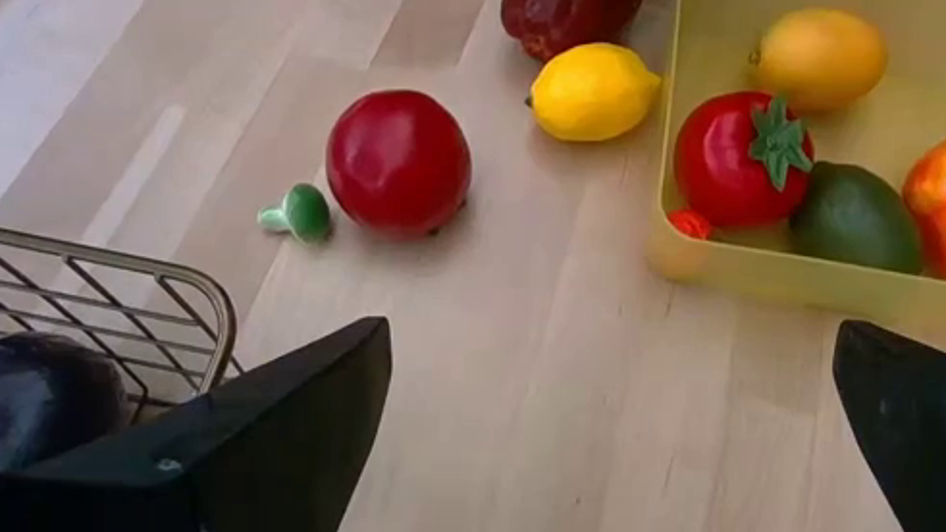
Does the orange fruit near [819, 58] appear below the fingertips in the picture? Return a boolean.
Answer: False.
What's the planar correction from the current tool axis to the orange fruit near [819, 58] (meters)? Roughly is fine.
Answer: It's 0.13 meters right and 0.03 meters up.
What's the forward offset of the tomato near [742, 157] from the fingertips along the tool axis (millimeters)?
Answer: Looks like 188 millimeters.
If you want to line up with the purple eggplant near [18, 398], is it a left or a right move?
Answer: Left, I think.
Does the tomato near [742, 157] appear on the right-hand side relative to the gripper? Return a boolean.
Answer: True
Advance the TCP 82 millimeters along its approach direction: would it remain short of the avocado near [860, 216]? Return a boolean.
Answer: True
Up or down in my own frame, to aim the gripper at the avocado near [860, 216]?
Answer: Move down.
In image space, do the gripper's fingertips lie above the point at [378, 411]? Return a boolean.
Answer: True.
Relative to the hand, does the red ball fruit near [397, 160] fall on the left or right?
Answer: From what I can see, left.
